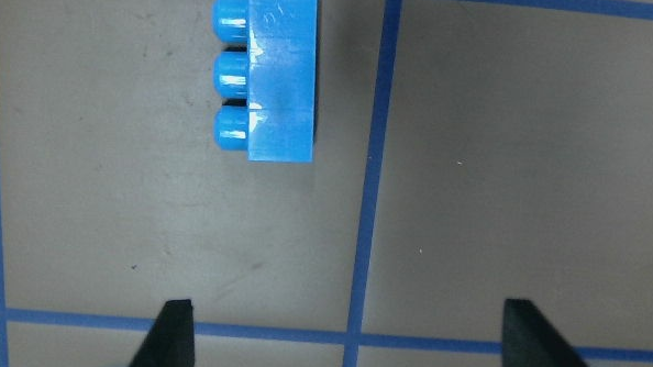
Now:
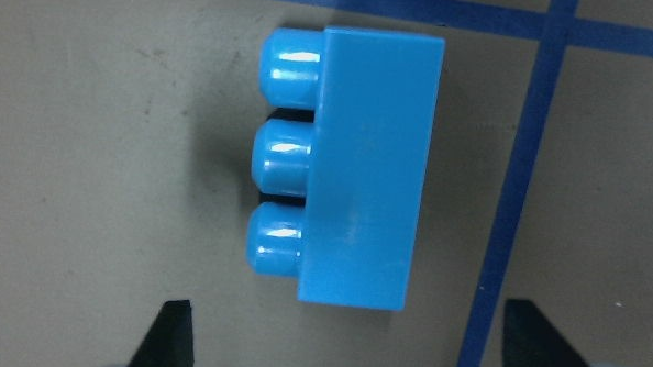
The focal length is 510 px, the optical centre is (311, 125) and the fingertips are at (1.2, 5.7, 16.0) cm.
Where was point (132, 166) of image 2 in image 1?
[137, 91]
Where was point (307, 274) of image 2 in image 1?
[251, 144]
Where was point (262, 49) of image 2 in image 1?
[212, 8]
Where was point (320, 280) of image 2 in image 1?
[260, 147]
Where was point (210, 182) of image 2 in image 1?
[188, 99]
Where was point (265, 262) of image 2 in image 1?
[225, 140]
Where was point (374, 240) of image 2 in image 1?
[289, 119]
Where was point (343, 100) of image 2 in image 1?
[262, 35]
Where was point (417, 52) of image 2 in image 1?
[302, 2]
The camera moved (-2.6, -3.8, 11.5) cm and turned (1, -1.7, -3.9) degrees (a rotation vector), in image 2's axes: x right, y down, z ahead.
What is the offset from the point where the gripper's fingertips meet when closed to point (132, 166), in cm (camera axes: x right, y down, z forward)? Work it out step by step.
In image 1: (137, 91)
Lens distortion: small
With the camera's turn undone = (137, 91) rotated by (-1, 1.7, 3.9) degrees = (156, 89)
Parallax in y = 89 - 166 = -77 px
Pixels from centre = 89 - 125 = -36 px
Depth = (focal length * move down - pixels from centre * move ahead) / parallax = (510 * (-3.8) - (-36) * 11.5) / (-77) = (-1938 - (-414)) / (-77) = -1524 / (-77) = 19.8 cm
Right of the camera = (x - centre x) * depth / focal length = (132 - 311) * 19.8 / 510 = -6.9 cm
Down from the camera = (y - centre y) * depth / focal length = (166 - 125) * 19.8 / 510 = 1.6 cm
From the fingertips = (right, down, depth) - fingertips = (-6.9, 1.6, 19.8) - (1.2, 5.7, 16.0) = (-8.1, -4.1, 3.8) cm
Between the fingers? no
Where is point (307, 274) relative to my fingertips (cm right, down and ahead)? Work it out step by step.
In image 1: (251, 144)
Lens distortion: small
With the camera's turn undone = (251, 144) rotated by (-1, 1.7, 3.9) degrees = (265, 149)
Parallax in y = 149 - 274 = -125 px
Pixels from centre = 149 - 125 = 24 px
Depth = (focal length * move down - pixels from centre * move ahead) / parallax = (510 * (-3.8) - 24 * 11.5) / (-125) = (-1938 - 276) / (-125) = -2214 / (-125) = 17.7 cm
Right of the camera = (x - centre x) * depth / focal length = (307 - 311) * 17.7 / 510 = -0.1 cm
Down from the camera = (y - centre y) * depth / focal length = (274 - 125) * 17.7 / 510 = 5.2 cm
From the fingertips = (right, down, depth) - fingertips = (-0.1, 5.2, 17.7) - (1.2, 5.7, 16.0) = (-1.3, -0.5, 1.7) cm
Between the fingers? no
